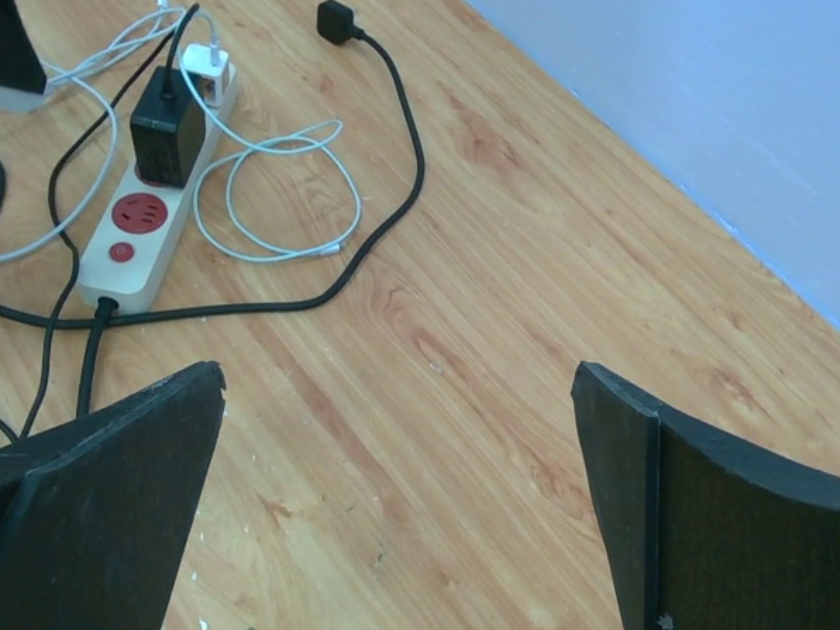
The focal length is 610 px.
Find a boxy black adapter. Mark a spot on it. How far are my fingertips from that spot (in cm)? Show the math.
Where the fingertips would meet: pixel (395, 377), depth ≈ 14.9 cm
Boxy black adapter: pixel (165, 117), depth ≈ 39.4 cm
Forward = object depth - fingertip depth = 39.4 - 14.9 = 24.5 cm
Right of the fingertips ≈ -16.0 cm
Down from the fingertips ≈ -13.7 cm
Straight-line distance = sqrt(forward^2 + right^2 + down^2) = sqrt(24.5^2 + (-16.0)^2 + (-13.7)^2) = 32.3 cm
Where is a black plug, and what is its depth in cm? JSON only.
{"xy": [336, 16], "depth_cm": 60.0}
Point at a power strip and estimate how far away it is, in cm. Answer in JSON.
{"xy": [137, 234], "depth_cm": 41.8}
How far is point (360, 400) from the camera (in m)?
0.421
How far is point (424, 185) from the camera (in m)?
0.544
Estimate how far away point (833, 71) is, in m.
0.479
